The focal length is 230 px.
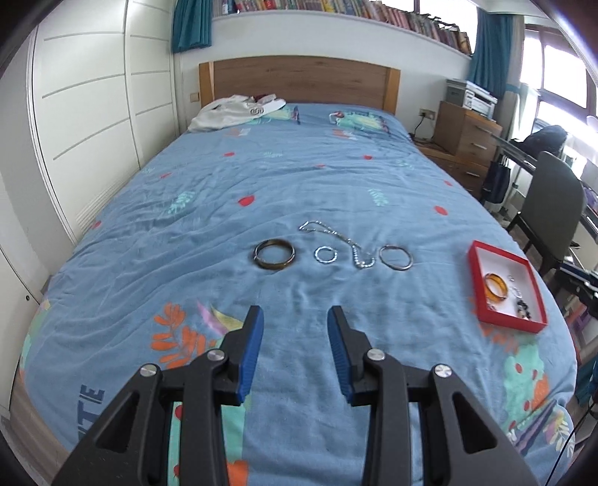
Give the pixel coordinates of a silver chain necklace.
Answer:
(346,243)

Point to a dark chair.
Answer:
[549,202]

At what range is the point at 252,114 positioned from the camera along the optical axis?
1.176 metres

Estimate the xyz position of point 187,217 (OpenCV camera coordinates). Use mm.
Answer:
(-252, -80, 487)

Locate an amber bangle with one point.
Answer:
(496, 287)

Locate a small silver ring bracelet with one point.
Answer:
(326, 255)

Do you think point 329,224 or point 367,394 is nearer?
point 367,394

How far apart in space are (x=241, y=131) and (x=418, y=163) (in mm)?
891

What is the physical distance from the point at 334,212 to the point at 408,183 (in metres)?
0.370

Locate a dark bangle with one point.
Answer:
(275,254)

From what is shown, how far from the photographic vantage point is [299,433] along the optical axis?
21.0 cm

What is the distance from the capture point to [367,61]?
1.243 m

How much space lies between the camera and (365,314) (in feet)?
1.081

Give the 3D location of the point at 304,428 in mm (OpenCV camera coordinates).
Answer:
(10, 211, 214)

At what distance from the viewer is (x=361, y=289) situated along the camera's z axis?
362mm

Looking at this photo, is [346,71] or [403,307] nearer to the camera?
[403,307]

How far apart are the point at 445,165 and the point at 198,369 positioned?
198.0cm

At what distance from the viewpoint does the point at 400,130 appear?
1234 mm

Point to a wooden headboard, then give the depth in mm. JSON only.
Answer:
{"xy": [299, 80], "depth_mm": 1370}

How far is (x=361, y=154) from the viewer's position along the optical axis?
85.0cm

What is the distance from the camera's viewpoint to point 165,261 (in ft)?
1.265

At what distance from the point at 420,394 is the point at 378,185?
67.0 centimetres

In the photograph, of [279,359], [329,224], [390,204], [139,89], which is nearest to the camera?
[279,359]
